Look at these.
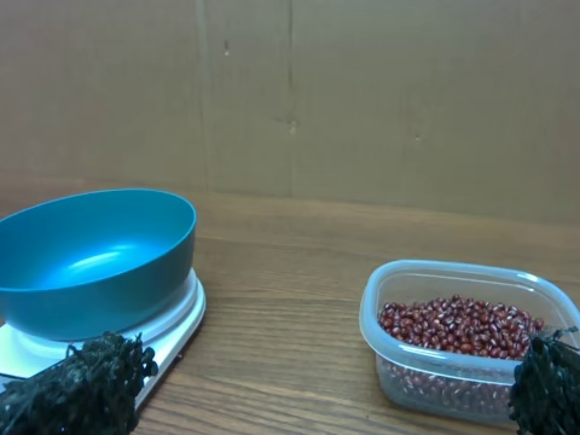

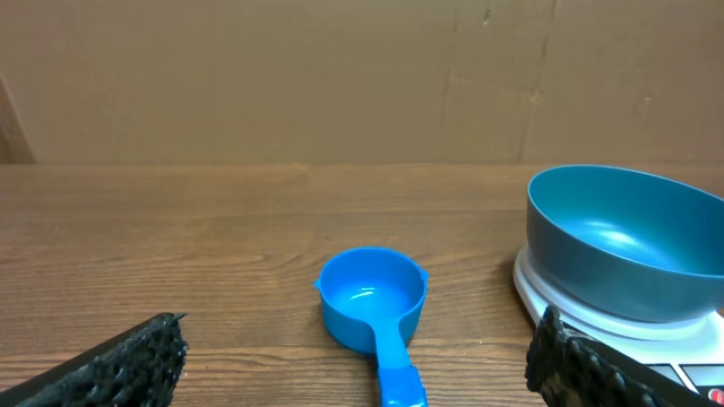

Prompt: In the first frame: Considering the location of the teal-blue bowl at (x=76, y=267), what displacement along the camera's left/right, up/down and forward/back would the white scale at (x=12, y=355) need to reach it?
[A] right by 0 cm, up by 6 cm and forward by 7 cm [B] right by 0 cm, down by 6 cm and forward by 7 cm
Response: [A]

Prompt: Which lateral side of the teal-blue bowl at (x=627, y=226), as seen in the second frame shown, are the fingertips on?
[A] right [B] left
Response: [B]

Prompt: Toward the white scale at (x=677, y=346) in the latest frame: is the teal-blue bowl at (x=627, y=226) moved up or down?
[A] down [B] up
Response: [A]

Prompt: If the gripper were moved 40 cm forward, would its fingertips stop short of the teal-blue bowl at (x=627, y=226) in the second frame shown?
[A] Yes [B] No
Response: [B]

